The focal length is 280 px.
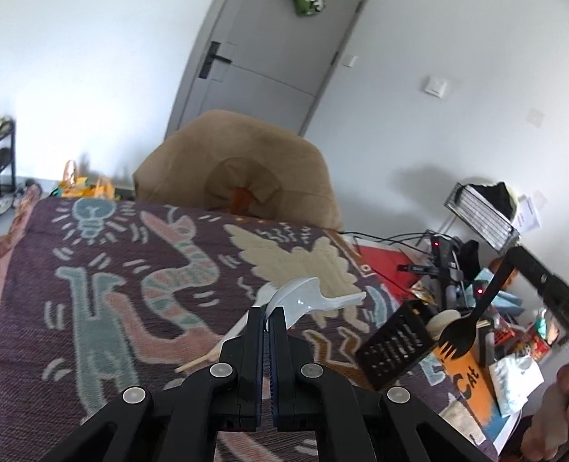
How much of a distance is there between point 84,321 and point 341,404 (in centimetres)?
30.1

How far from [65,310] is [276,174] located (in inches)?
24.30

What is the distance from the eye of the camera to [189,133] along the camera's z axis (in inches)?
26.12

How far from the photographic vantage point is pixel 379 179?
1.25m

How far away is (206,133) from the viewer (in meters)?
0.68

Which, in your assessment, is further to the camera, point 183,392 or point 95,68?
point 95,68

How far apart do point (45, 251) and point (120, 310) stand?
0.15 metres

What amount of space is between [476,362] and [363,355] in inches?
15.78

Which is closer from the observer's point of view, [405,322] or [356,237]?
[405,322]

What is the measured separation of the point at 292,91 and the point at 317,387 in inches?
71.40

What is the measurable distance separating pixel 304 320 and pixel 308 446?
0.20m

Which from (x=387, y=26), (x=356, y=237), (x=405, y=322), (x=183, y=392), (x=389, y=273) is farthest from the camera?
(x=387, y=26)

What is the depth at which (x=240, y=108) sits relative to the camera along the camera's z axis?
157.4 centimetres

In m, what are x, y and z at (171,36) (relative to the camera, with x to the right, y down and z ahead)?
(-0.580, -1.058, 1.145)

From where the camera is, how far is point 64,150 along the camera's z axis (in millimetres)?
1248

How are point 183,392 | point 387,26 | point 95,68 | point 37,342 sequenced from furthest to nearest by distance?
point 387,26, point 95,68, point 37,342, point 183,392

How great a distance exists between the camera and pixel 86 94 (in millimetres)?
1126

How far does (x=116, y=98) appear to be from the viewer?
1.23 metres

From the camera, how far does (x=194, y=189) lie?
69.4 cm

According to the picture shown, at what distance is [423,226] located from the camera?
1.02m

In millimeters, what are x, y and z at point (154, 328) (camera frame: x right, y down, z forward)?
(-149, 112, 283)

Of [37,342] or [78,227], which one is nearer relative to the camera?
[37,342]

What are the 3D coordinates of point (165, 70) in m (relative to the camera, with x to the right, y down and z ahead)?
(-0.634, -0.898, 1.255)
